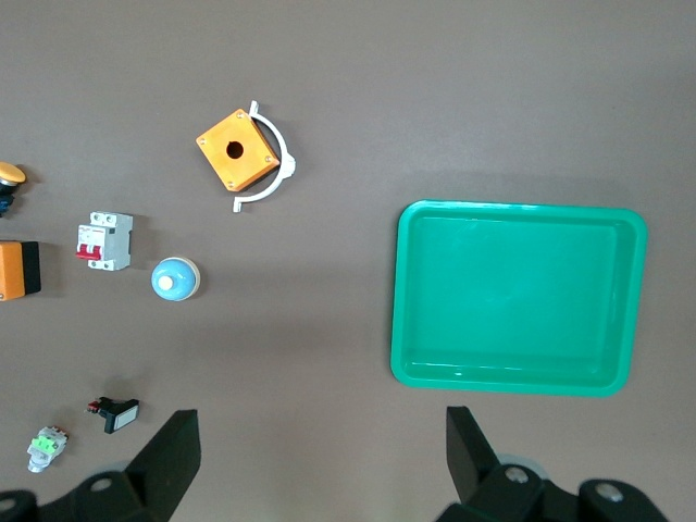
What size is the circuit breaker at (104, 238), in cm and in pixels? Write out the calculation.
Actual size ≈ 7.6 cm
Edges: (102, 269), (106, 212)
Apparent size = sqrt((106 - 102)^2 + (269 - 212)^2) = 57 px
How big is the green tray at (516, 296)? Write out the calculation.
Actual size ≈ 32.7 cm
Edges: (395, 292), (637, 304)
Apparent size = sqrt((637 - 395)^2 + (304 - 292)^2) = 242 px
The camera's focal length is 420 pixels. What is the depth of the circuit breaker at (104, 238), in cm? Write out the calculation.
Depth = focal length * actual size / apparent size = 420 * 7.6 / 57 = 56.0 cm
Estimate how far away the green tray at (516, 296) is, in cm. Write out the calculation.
Depth = focal length * actual size / apparent size = 420 * 32.7 / 242 = 56.8 cm
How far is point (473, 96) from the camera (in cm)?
56.3
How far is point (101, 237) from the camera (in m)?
0.547
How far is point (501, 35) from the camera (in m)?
0.551
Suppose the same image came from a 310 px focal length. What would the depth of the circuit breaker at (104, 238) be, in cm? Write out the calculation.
Depth = focal length * actual size / apparent size = 310 * 7.6 / 57 = 41.3 cm
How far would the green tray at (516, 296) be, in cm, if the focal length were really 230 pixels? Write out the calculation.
Depth = focal length * actual size / apparent size = 230 * 32.7 / 242 = 31.1 cm
